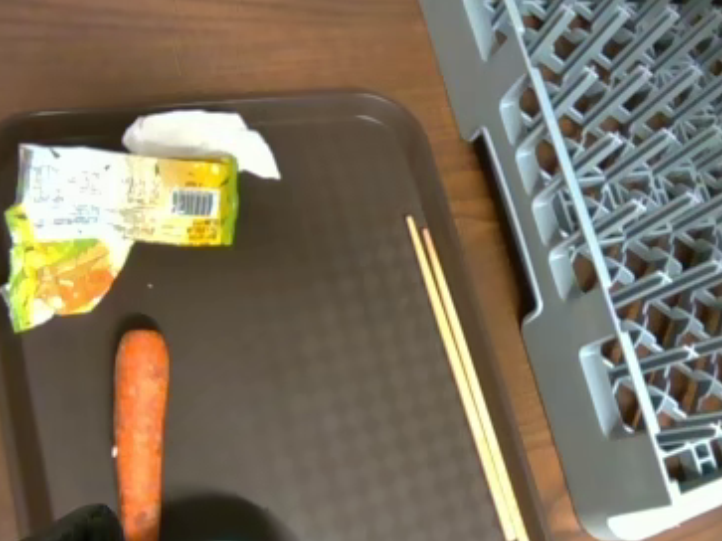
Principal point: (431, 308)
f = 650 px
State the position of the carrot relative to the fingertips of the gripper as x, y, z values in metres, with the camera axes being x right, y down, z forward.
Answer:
(-0.164, 0.001, 0.272)
